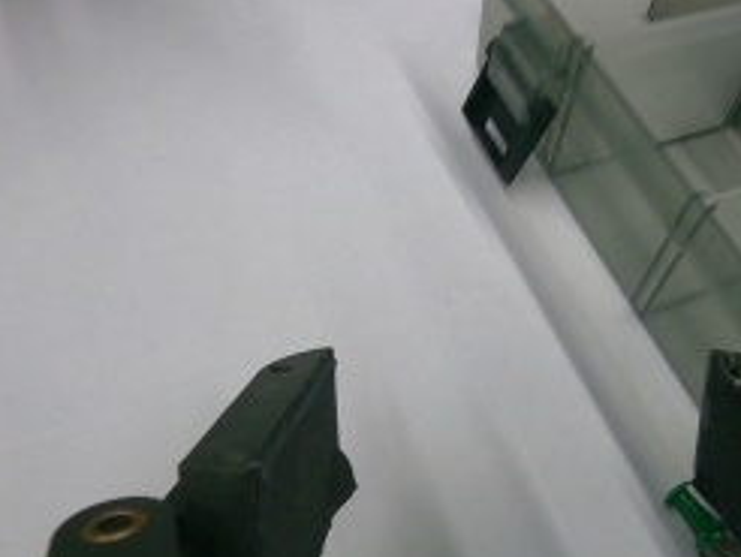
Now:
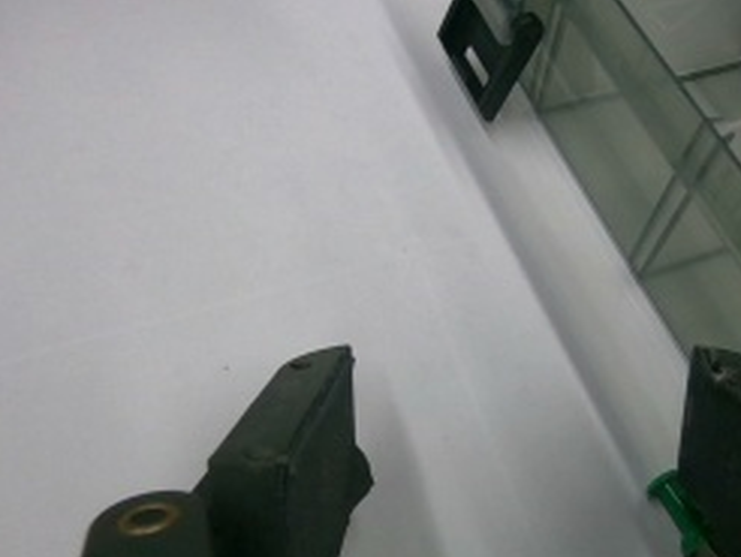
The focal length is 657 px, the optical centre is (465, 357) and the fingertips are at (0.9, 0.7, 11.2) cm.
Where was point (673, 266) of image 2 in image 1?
[668, 305]
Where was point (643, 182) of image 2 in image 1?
[639, 233]
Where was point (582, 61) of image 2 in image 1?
[586, 132]
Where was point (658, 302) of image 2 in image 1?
[657, 336]
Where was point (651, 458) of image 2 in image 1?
[659, 473]
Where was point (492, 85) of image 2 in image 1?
[511, 156]
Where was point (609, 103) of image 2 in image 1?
[609, 166]
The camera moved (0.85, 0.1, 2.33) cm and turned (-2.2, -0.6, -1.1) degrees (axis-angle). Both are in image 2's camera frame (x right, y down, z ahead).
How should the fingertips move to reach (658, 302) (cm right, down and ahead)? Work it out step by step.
In image 1: (657, 336)
Lens distortion: small
With the camera's turn undone = (657, 336) rotated by (2.2, 0.6, 1.1) degrees = (665, 314)
Disparity in y = 314 - 302 = 12 px
Pixels from centre = 314 - 357 = -43 px
Depth = (focal length * move down - pixels from centre * move ahead) / disparity = (657 * 0.1 - (-43) * 2.33) / 12 = (65.7 - (-100.19)) / 12 = 165.89 / 12 = 13.8 cm
Right of the camera = (x - centre x) * depth / focal length = (658 - 465) * 13.8 / 657 = 4.1 cm
Down from the camera = (y - centre y) * depth / focal length = (302 - 357) * 13.8 / 657 = -1.2 cm
Offset = (right, down, depth) - fingertips = (4.1, -1.2, 13.8) - (0.9, 0.7, 11.2) = (3.2, -1.9, 2.6) cm
Is that point where the fingertips would close? no
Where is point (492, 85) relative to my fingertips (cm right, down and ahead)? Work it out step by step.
In image 1: (511, 156)
Lens distortion: small
With the camera's turn undone = (511, 156) rotated by (2.2, 0.6, 1.1) degrees = (523, 129)
Disparity in y = 129 - 85 = 44 px
Pixels from centre = 129 - 357 = -228 px
Depth = (focal length * move down - pixels from centre * move ahead) / disparity = (657 * 0.1 - (-228) * 2.33) / 44 = (65.7 - (-531.24)) / 44 = 596.94 / 44 = 13.6 cm
Right of the camera = (x - centre x) * depth / focal length = (492 - 465) * 13.6 / 657 = 0.6 cm
Down from the camera = (y - centre y) * depth / focal length = (85 - 357) * 13.6 / 657 = -5.6 cm
Offset = (right, down, depth) - fingertips = (0.6, -5.6, 13.6) - (0.9, 0.7, 11.2) = (-0.3, -6.3, 2.4) cm
Is that point where the fingertips would close? no
